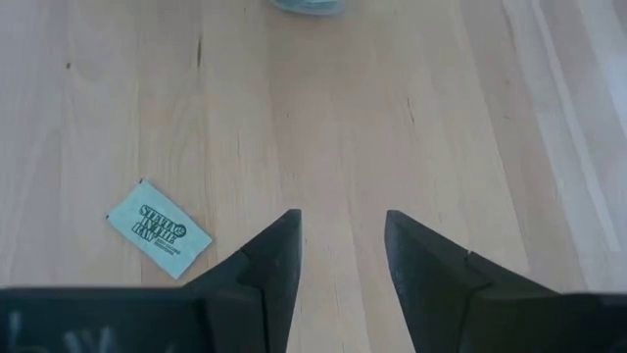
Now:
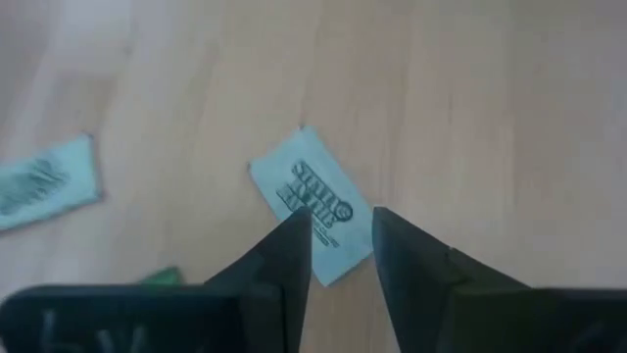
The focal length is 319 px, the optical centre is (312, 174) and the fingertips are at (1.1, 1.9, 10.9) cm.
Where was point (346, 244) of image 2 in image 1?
[184, 251]
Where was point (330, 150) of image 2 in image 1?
[164, 193]
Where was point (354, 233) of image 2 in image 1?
[188, 244]
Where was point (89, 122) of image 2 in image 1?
out of view
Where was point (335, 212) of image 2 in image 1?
[174, 232]
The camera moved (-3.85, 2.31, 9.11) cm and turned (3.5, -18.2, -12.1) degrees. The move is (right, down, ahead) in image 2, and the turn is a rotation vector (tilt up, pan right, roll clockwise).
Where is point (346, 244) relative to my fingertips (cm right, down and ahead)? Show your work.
Match in image 1: (184, 251)
Lens distortion: small
With the camera's turn undone = (184, 251) rotated by (-3.5, 18.2, 12.1) degrees = (276, 248)
Disparity in x = 276 - 346 = -70 px
Pixels from centre = 276 - 312 = -36 px
Depth = (focal length * move right - pixels from centre * move ahead) / disparity = (319 * (-3.85) - (-36) * 9.11) / (-70) = (-1228.15 - (-327.96)) / (-70) = -900.19 / (-70) = 12.9 cm
Right of the camera = (x - centre x) * depth / focal length = (346 - 312) * 12.9 / 319 = 1.4 cm
Down from the camera = (y - centre y) * depth / focal length = (244 - 174) * 12.9 / 319 = 2.8 cm
From the fingertips = (right, down, depth) - fingertips = (1.4, 2.8, 12.9) - (1.1, 1.9, 10.9) = (0.3, 0.9, 2.0) cm
Between the fingers? no
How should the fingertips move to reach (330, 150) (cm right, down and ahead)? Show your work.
Match in image 1: (164, 193)
Lens distortion: small
With the camera's turn undone = (164, 193) rotated by (-3.5, 18.2, 12.1) degrees = (271, 191)
Disparity in x = 271 - 330 = -59 px
Pixels from centre = 271 - 312 = -41 px
Depth = (focal length * move right - pixels from centre * move ahead) / disparity = (319 * (-3.85) - (-41) * 9.11) / (-59) = (-1228.15 - (-373.51)) / (-59) = -854.64 / (-59) = 14.5 cm
Right of the camera = (x - centre x) * depth / focal length = (330 - 312) * 14.5 / 319 = 0.8 cm
Down from the camera = (y - centre y) * depth / focal length = (150 - 174) * 14.5 / 319 = -1.1 cm
From the fingertips = (right, down, depth) - fingertips = (0.8, -1.1, 14.5) - (1.1, 1.9, 10.9) = (-0.3, -3.0, 3.6) cm
Between the fingers? no
